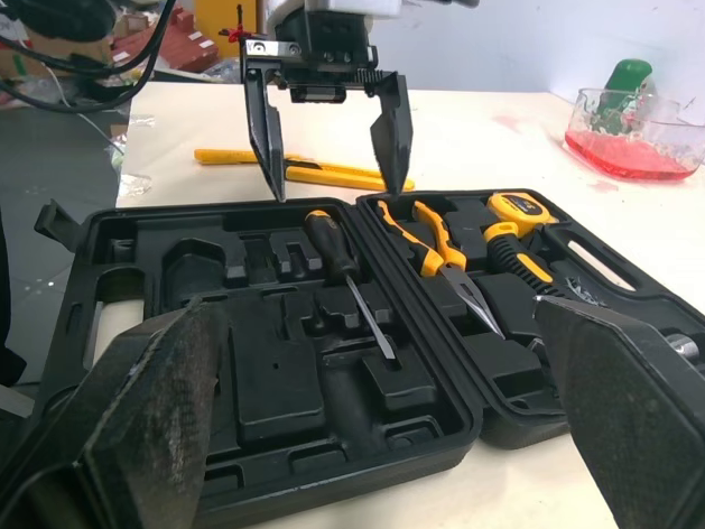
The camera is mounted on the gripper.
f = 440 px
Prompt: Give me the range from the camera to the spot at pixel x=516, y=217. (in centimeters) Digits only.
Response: 36.3

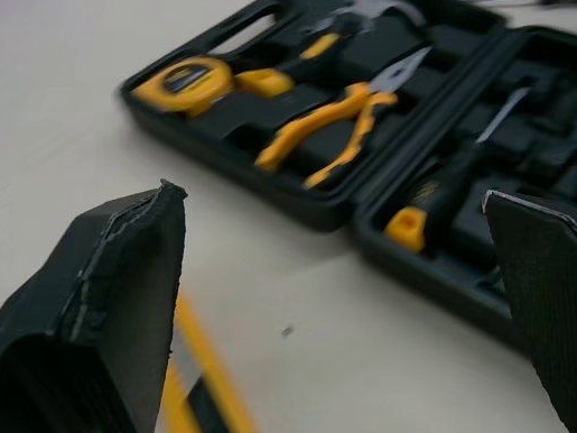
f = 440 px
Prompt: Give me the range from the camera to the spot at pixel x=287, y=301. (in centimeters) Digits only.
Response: 22.9

